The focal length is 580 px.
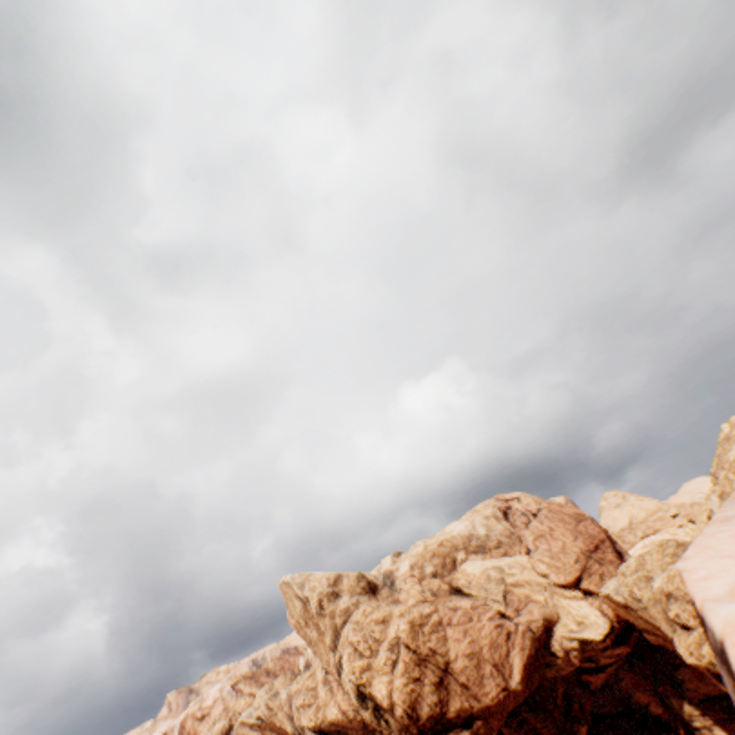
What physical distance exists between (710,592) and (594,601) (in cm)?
8122

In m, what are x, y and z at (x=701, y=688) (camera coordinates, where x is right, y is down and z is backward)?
(41.86, 41.30, -81.53)

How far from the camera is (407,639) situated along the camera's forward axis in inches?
2703

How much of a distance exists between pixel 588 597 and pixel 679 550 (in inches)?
633

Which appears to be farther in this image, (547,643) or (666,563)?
(547,643)

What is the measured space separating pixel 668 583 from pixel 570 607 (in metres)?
19.6

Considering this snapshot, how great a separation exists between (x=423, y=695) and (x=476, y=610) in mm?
11641

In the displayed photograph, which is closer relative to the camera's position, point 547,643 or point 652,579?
point 652,579

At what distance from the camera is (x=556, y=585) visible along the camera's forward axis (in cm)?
7961

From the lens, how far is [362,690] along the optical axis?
6941cm

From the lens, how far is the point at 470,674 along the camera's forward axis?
223ft

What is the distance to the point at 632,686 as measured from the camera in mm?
84886

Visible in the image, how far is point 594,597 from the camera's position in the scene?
7866cm

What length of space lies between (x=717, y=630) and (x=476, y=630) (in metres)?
71.9

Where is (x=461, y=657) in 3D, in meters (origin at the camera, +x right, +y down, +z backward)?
(10.16, 33.21, -68.54)

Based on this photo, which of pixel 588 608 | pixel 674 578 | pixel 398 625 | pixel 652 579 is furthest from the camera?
pixel 588 608

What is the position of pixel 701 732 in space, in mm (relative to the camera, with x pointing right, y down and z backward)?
(41929, 46970, -81670)

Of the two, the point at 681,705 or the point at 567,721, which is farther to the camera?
the point at 681,705

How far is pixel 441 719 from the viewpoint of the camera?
67569mm

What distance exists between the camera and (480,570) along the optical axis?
8258 centimetres

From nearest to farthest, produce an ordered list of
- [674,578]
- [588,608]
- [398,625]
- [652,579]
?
[674,578] → [652,579] → [398,625] → [588,608]

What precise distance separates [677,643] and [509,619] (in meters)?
20.5

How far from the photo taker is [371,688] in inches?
2701
